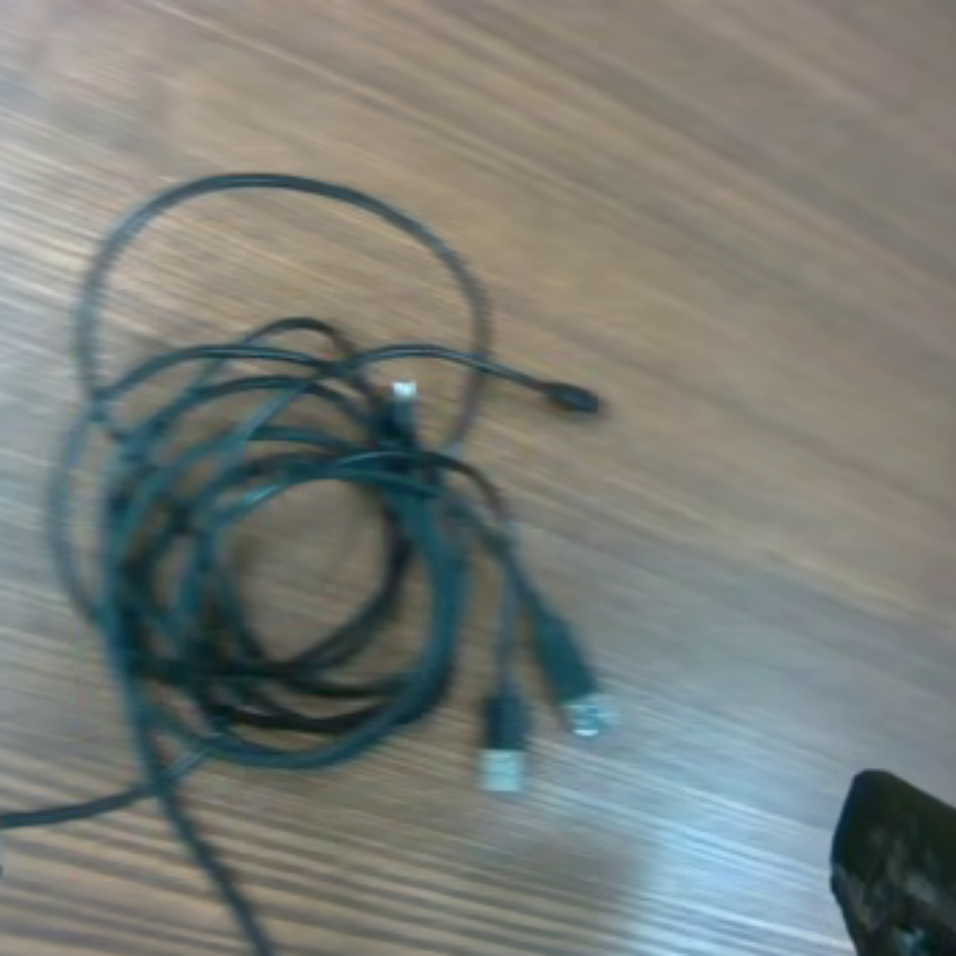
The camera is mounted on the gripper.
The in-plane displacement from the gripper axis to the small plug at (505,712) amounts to 2.6 centimeters right and 11.3 centimeters down.
